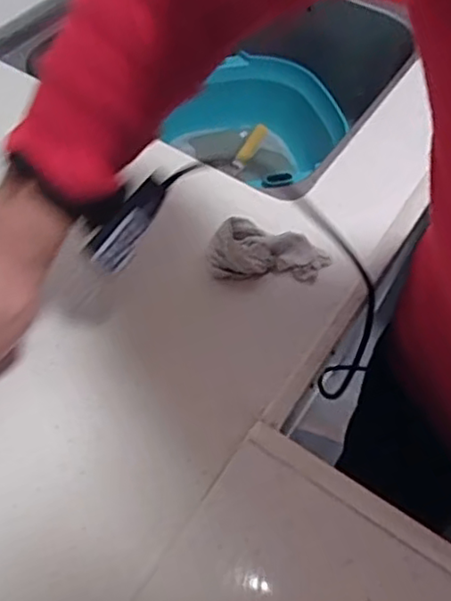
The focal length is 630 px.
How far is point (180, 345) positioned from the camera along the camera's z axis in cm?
45.5

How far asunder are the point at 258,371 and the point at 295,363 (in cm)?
2.7

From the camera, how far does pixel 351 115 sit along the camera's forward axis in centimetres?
93.1

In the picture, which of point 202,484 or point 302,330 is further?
point 302,330

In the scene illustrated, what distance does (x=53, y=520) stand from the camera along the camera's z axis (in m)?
0.366

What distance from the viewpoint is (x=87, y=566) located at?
1.159ft

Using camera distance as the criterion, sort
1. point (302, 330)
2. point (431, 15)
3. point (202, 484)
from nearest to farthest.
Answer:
point (431, 15)
point (202, 484)
point (302, 330)

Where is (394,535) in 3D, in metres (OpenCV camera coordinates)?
(0.096, 0.137, 0.388)

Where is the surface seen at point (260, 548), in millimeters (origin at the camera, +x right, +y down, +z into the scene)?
(18, 143, 373)

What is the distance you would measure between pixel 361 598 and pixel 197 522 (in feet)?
0.320

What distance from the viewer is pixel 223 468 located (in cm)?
39.7

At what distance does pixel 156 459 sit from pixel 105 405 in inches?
2.01

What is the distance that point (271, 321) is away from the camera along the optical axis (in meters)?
0.474

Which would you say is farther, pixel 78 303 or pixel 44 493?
pixel 78 303

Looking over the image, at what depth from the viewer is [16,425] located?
15.52 inches

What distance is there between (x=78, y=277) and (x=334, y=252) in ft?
0.668

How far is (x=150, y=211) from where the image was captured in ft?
1.312

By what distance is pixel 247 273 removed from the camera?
1.594 ft

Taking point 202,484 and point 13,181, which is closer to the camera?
point 13,181

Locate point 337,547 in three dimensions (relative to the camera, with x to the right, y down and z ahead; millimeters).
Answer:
(62, 142, 379)

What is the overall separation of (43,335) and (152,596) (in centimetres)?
18.4

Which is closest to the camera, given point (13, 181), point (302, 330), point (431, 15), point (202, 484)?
point (431, 15)

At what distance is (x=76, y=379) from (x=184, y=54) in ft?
0.732
